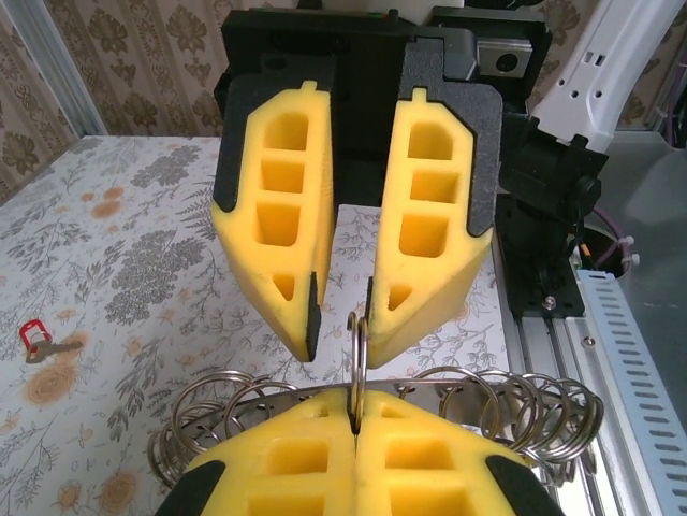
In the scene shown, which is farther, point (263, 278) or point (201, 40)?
point (201, 40)

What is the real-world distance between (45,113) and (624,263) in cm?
92.8

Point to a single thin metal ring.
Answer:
(356,343)

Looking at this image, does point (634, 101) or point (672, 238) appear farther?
point (634, 101)

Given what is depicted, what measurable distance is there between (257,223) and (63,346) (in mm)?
439

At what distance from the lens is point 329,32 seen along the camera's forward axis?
114 millimetres

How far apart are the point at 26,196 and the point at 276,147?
71.4 cm

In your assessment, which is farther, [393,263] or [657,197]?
[657,197]

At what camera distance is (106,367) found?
0.408 m

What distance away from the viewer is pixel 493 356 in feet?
1.291

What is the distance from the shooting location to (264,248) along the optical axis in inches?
3.75

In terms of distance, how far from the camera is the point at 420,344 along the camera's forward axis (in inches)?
16.05

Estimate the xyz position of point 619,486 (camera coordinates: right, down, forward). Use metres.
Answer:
(0.204, 0.170, 0.309)

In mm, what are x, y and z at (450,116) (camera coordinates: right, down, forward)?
(26, -35, 104)

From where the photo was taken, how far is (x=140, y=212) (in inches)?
23.25

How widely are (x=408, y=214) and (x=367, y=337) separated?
2.9cm

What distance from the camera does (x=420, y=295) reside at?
91 mm

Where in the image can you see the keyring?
[523,401]

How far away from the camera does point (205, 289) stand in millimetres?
476
